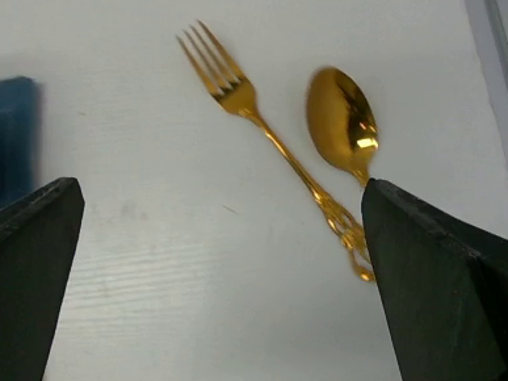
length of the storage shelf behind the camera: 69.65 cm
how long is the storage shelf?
69.65 cm
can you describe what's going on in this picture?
a gold fork and a gold spoon are lying on a pale surface, between two dark gripper fingers at the lower edges. the right finger hides part of the cutlery handles. there's also a blurry dark blue object at the left edge.
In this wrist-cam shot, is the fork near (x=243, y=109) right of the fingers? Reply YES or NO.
YES
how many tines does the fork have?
the fork has four tines.
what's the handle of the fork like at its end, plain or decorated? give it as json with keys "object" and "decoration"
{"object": "fork", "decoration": "ornate openwork with curls"}
